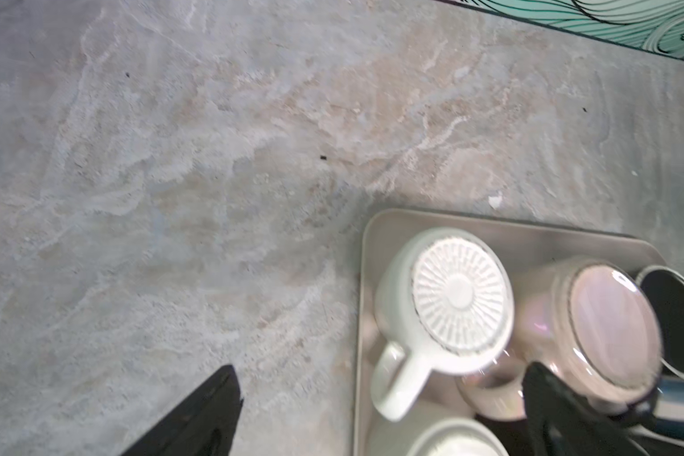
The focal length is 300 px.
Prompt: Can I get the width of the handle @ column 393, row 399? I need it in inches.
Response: 1.4

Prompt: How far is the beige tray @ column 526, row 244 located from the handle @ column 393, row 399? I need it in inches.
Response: 9.1

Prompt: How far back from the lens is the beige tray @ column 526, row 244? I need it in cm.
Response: 33.8

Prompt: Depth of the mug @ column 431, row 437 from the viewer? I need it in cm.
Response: 18.3

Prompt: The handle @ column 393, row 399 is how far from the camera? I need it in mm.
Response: 186

